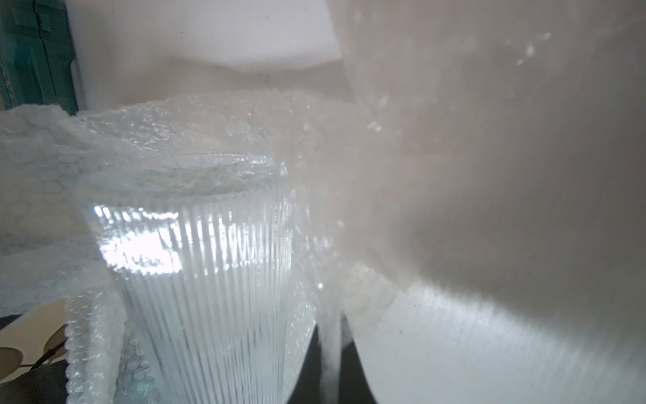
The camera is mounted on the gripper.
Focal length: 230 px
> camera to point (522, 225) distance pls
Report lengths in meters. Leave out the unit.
0.085
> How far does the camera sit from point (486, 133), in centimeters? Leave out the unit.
8.4
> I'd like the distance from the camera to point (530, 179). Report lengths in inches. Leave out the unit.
3.2
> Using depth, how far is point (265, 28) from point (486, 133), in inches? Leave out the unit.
4.7
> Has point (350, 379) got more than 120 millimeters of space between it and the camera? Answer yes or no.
No
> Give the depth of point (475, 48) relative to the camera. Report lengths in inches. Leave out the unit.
3.1
